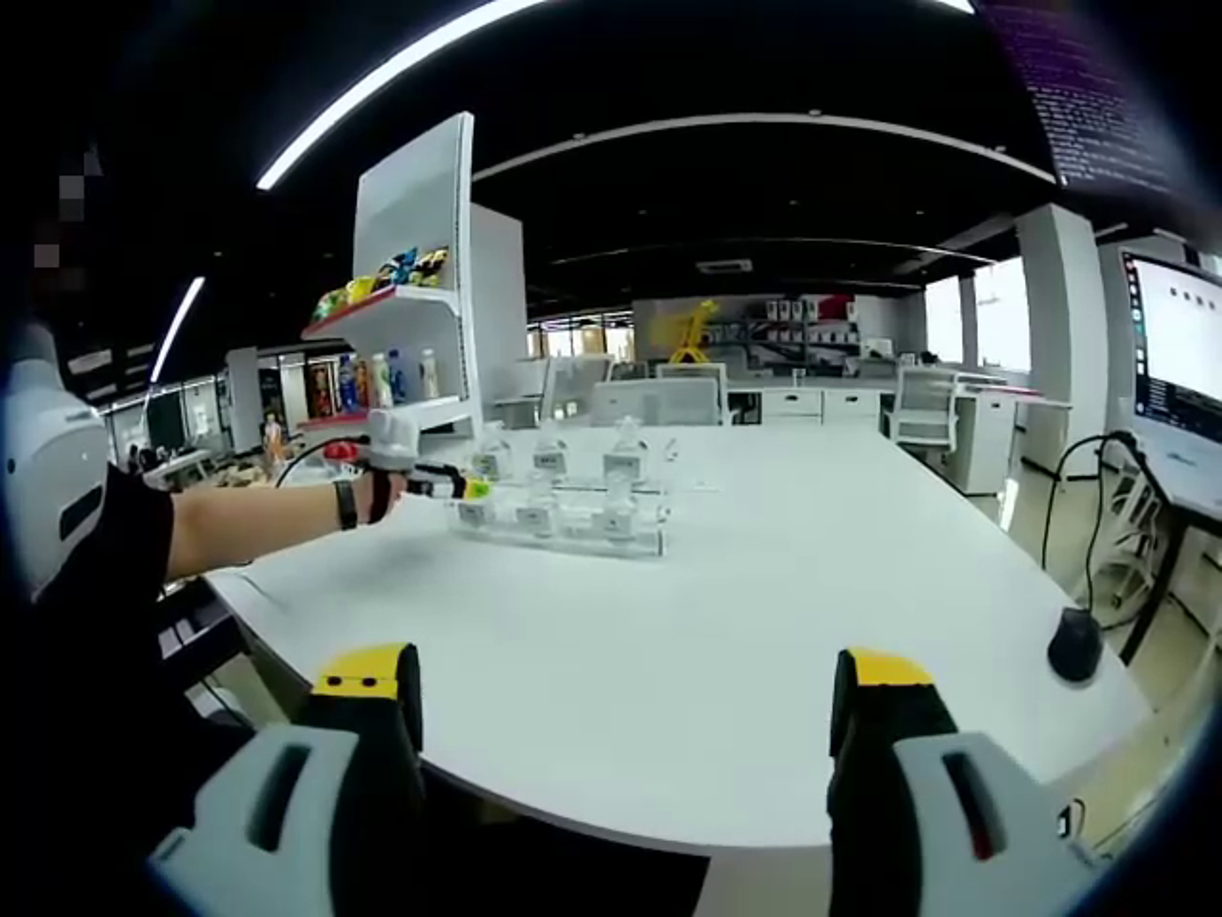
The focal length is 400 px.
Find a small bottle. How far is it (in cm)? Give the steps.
Position in the image: (625, 459)
Edge pixels: (623, 474), (628, 416)
Span in pixels = √((628 - 623)² + (474 - 416)²) = 58 px
Real span ≈ 7.6 cm
Distance = focal length · real span / span in pixels = 400 · 7.6 / 58 = 52.4 cm
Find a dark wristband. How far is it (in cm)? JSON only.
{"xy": [346, 501], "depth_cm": 41.5}
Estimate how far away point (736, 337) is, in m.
5.599
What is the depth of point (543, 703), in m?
0.261
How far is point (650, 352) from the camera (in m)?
5.599
